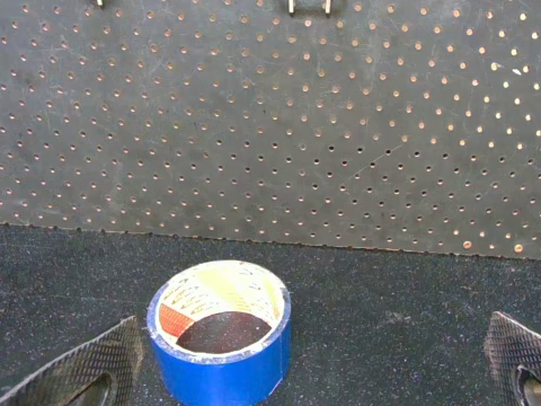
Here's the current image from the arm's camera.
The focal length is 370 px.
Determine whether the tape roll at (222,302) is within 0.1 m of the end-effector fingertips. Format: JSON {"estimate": false}
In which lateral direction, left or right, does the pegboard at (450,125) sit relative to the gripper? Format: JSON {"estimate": "right"}
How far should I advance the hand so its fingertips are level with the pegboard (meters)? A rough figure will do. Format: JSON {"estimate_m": 0.25}
